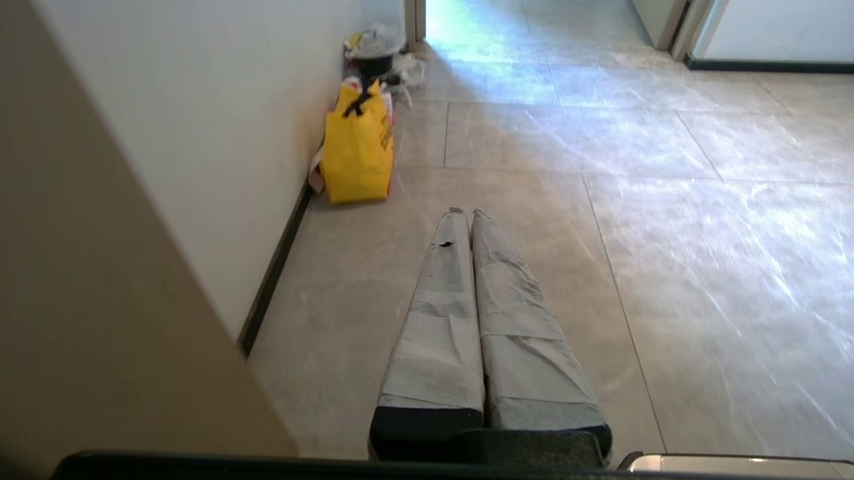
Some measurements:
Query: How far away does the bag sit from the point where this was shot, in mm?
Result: 1052 millimeters
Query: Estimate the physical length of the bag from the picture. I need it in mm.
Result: 305 millimeters
